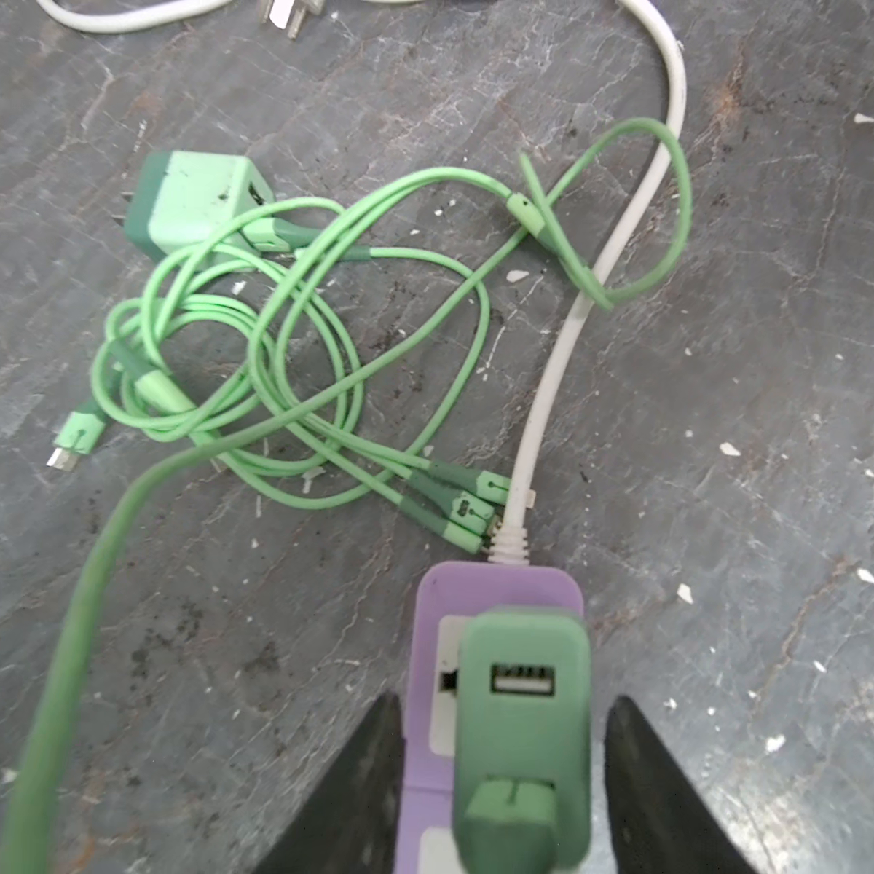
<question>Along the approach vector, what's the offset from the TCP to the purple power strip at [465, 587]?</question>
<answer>0.048 m</answer>
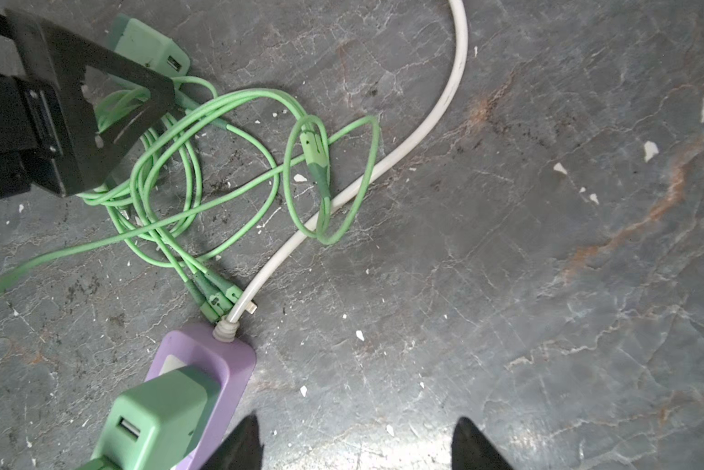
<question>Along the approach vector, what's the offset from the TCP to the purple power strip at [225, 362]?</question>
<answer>0.073 m</answer>
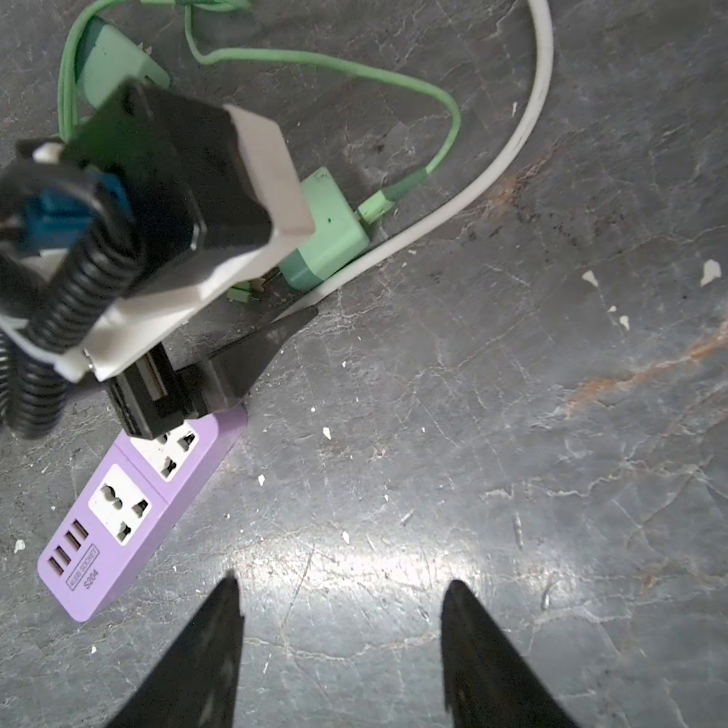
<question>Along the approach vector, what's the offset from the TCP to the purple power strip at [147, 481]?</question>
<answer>0.118 m</answer>
